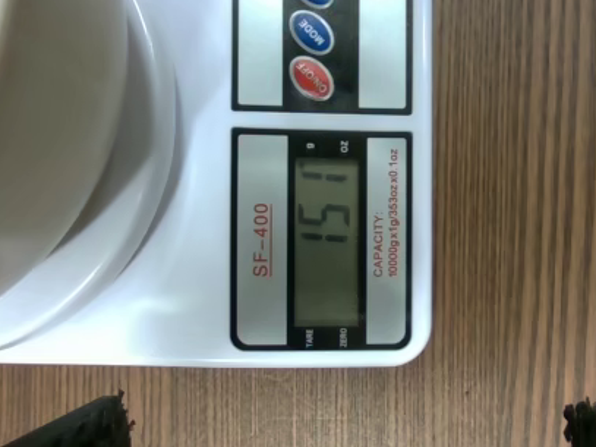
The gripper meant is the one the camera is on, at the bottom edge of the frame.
To point right at the blue button seen at (312, 34), the image-frame shift for the gripper is up.
To center on the bowl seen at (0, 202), the arm must translate left.
Seen from the wrist camera, the bowl sits off the gripper axis vertically, at 4.6 cm up.
From the hand camera's perspective, the red button seen at (312, 79) is offset from the gripper centerline by 5.7 cm up.
From the end effector fingertips to the scale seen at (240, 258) it is 7.0 cm.
Relative to my fingers, the blue button seen at (312, 34) is on my left.
